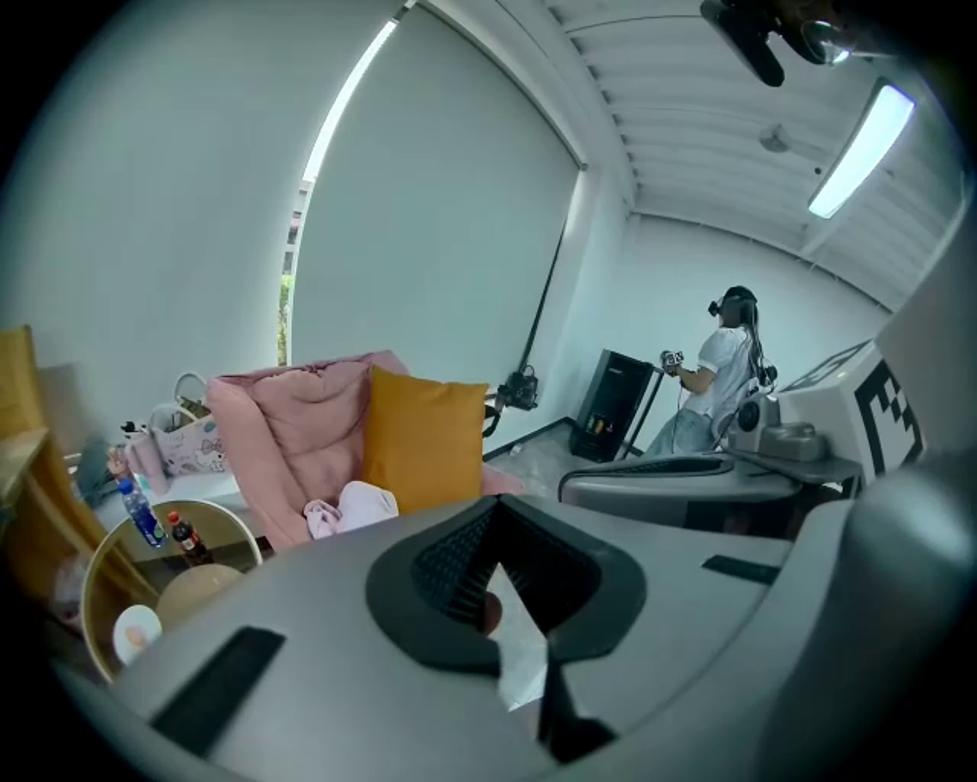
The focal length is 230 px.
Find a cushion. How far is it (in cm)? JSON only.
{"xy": [425, 445], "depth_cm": 62.4}
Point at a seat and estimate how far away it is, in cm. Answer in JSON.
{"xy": [283, 429], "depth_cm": 45.5}
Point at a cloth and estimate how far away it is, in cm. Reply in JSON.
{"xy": [354, 509], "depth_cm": 44.3}
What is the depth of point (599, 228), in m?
1.59
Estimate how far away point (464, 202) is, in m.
0.94
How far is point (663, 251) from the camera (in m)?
1.86
